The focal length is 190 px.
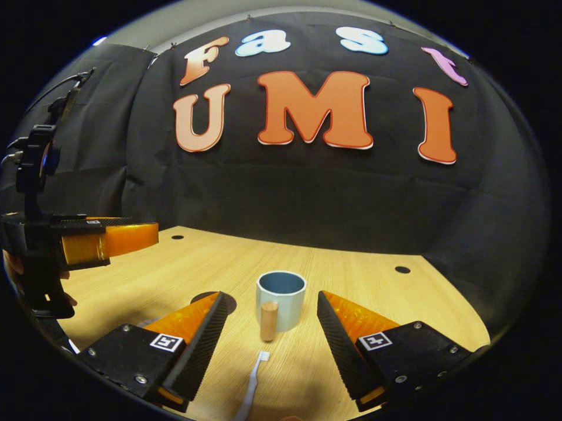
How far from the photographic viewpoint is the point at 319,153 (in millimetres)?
569

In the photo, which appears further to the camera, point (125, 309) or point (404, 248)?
point (404, 248)

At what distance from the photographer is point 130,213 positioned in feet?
2.220

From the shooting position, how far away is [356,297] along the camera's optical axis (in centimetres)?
36.1

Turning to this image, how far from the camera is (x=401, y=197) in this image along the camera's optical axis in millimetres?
534

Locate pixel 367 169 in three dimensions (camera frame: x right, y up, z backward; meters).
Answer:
(0.277, 0.148, -0.543)

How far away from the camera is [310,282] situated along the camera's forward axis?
439 millimetres

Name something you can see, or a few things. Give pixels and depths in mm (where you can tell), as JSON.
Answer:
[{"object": "pale blue cup", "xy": [280, 300], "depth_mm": 234}, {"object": "white toothbrush", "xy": [252, 383]}]

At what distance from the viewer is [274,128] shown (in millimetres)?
575

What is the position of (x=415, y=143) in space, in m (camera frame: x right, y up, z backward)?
(0.444, 0.250, -0.456)

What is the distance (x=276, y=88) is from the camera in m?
0.516

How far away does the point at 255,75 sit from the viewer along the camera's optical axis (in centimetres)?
51.3

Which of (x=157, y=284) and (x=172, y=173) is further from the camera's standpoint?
(x=172, y=173)

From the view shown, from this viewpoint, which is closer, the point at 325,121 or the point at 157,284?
the point at 157,284

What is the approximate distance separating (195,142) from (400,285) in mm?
907

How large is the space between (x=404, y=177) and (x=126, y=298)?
2.755 feet

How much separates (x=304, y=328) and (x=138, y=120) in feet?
3.585

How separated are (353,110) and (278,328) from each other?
2.179 feet
